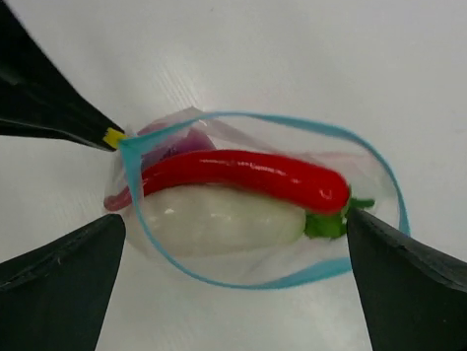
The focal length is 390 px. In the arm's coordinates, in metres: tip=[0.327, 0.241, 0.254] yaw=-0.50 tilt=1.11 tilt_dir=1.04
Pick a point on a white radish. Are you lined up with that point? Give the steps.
White radish: pixel (194, 220)
Spot straight below the gripper: (231, 238)
Gap right in the picture ≈ -0.023 m
Gap up in the picture ≈ 0.011 m
Picture right, in the arm's axes = (cos(yaw), sin(yaw)) = (cos(-0.50), sin(-0.50)) = (0.878, -0.479)
Picture up, in the arm's axes = (-sin(yaw), cos(yaw)) = (0.479, 0.878)
Move = gap right * picture right + gap up * picture up = -0.023 * (0.878, -0.479) + 0.011 * (0.479, 0.878) = (-0.015, 0.021) m
New position = tip + move = (0.327, 0.241) + (-0.015, 0.021) = (0.312, 0.262) m
Distance to move = sqrt((-0.015)^2 + 0.021^2) = 0.026 m
Lined up (within 0.02 m)? 0.026 >= 0.02, so no
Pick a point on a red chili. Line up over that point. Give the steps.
Red chili: pixel (317, 188)
Spot straight below the gripper: (231, 238)
Gap right in the picture ≈ 0.052 m
Gap up in the picture ≈ 0.027 m
Picture right, in the arm's axes = (cos(yaw), sin(yaw)) = (cos(-0.50), sin(-0.50)) = (0.878, -0.479)
Picture up, in the arm's axes = (-sin(yaw), cos(yaw)) = (0.479, 0.878)
Move = gap right * picture right + gap up * picture up = 0.052 * (0.878, -0.479) + 0.027 * (0.479, 0.878) = (0.059, -0.001) m
New position = tip + move = (0.327, 0.241) + (0.059, -0.001) = (0.386, 0.240) m
Distance to move = sqrt(0.059^2 + (-0.001)^2) = 0.059 m
Lined up already (within 0.02 m)? 0.059 >= 0.02, so no
